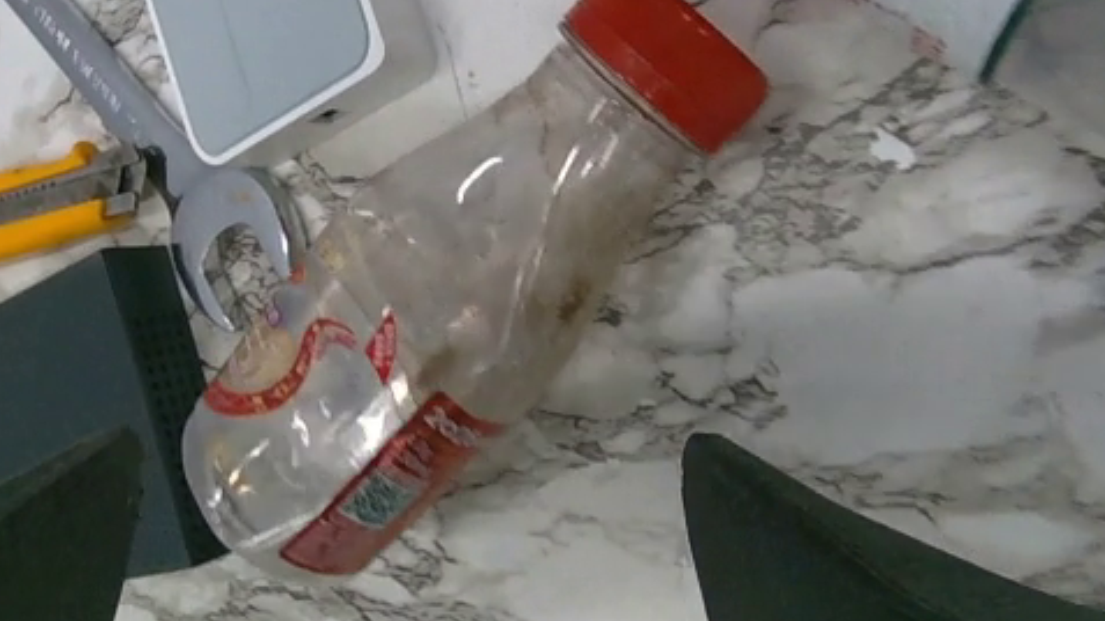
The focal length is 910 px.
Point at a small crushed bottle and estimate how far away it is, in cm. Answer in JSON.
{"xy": [432, 313], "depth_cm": 18.4}
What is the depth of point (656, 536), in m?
0.21
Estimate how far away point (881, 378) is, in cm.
18.3
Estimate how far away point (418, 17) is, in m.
0.23
